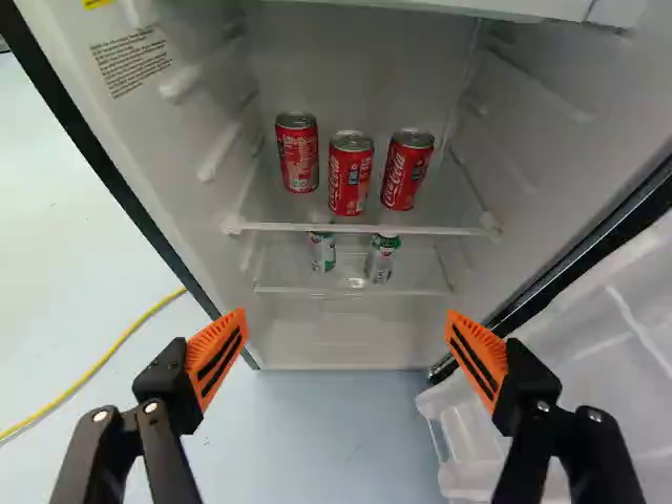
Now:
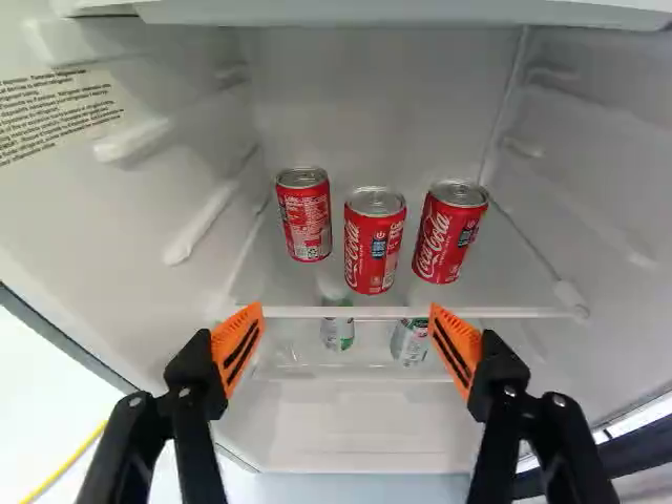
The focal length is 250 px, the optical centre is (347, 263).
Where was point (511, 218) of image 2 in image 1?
[464, 166]
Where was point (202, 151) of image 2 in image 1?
[216, 94]
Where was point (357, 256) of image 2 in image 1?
[337, 184]
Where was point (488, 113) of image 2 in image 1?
[453, 73]
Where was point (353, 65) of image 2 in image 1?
[339, 21]
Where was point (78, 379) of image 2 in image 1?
[92, 305]
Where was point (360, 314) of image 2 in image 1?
[339, 229]
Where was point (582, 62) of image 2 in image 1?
[518, 35]
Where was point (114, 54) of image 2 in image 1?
[167, 17]
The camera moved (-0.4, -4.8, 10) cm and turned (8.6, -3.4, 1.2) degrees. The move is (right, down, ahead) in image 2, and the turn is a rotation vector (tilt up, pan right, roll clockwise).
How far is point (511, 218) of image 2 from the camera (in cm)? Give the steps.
In image 1: (464, 166)
Lens distortion: small
With the camera's turn undone = (464, 166) rotated by (-8.6, 3.4, -1.2) degrees = (475, 202)
Parallax in x = 475 - 511 = -36 px
Pixels from centre = 475 - 347 = 128 px
Depth = (focal length × move right - pixels from centre × move ahead) / parallax = (250 × (-0.4) - 128 × 10) / (-36) = (-100 - 1280) / (-36) = -1380 / (-36) = 38.3 cm
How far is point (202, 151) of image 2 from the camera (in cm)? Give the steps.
In image 1: (216, 94)
Lens distortion: small
With the camera's turn undone = (216, 94) rotated by (-8.6, 3.4, -1.2) degrees = (241, 150)
Parallax in x = 241 - 202 = 39 px
Pixels from centre = 241 - 347 = -106 px
Depth = (focal length × move right - pixels from centre × move ahead) / parallax = (250 × (-0.4) - (-106) × 10) / 39 = (-100 - (-1060)) / 39 = 960 / 39 = 24.6 cm
